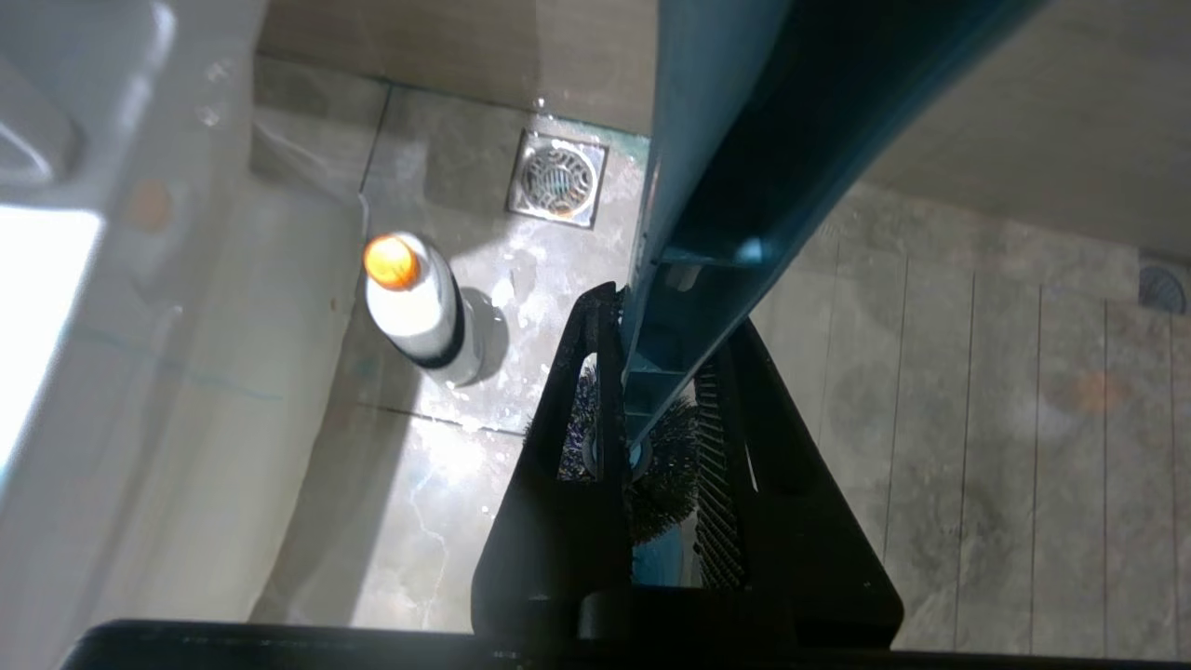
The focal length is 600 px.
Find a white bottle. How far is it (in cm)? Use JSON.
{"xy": [420, 310], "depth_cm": 40.1}
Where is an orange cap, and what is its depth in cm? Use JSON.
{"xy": [391, 261], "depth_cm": 36.5}
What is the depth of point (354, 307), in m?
0.639
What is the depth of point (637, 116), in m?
0.663
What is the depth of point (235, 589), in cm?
51.4
